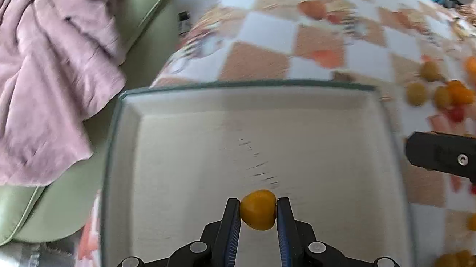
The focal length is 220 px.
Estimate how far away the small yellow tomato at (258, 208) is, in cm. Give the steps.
Real size ≈ 2.2 cm
Edge pixels: (257, 230), (259, 190)
Size in the image = sqrt((259 - 257)^2 + (230 - 190)^2) = 40 px
Depth = focal length * real size / size in the image = 220 * 2.2 / 40 = 12.1 cm
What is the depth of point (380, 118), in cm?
17.9
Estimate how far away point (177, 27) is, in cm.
70.6
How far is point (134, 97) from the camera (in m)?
0.156
